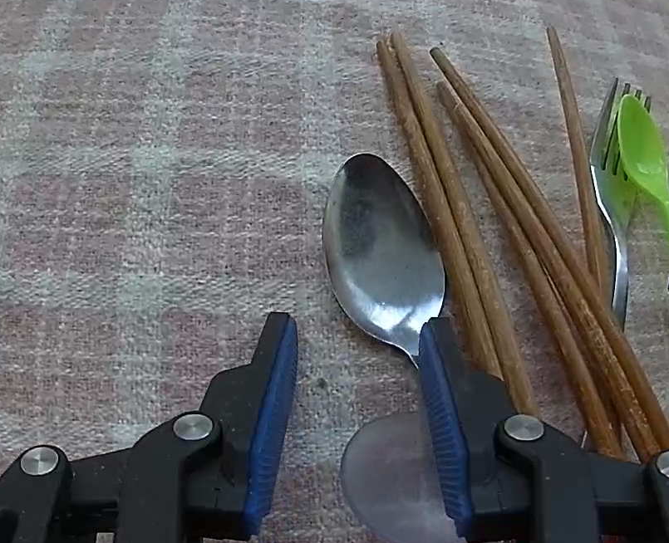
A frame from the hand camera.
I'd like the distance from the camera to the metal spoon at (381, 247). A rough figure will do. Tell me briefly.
I'd estimate 13 centimeters.
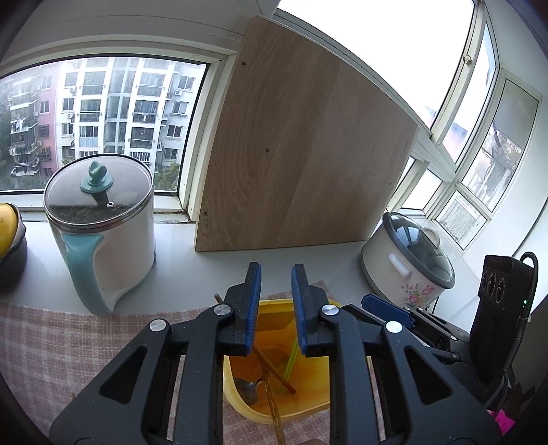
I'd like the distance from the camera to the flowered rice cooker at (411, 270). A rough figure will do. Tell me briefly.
I'd estimate 37 centimeters.
